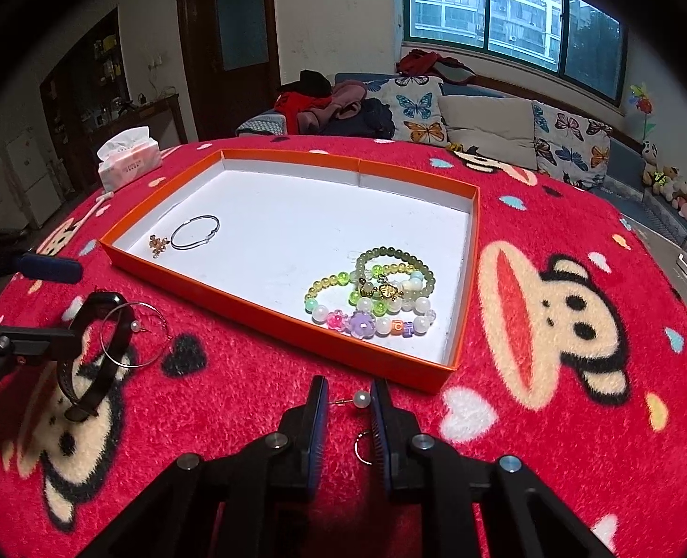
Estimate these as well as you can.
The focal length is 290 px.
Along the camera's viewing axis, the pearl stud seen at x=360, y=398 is 0.12 meters out.
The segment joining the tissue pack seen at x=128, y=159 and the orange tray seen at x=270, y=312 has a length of 0.46 meters.
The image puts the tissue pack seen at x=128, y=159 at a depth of 0.36 meters.
